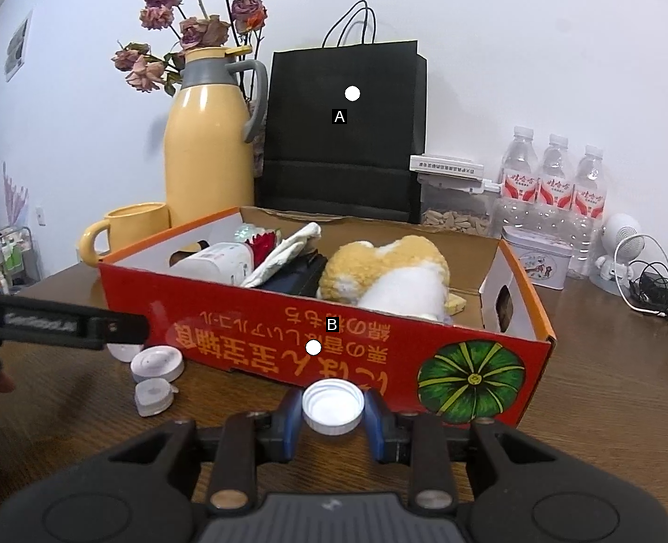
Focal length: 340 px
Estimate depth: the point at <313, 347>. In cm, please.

20

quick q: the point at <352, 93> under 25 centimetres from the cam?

No.

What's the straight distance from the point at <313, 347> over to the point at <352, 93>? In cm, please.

44

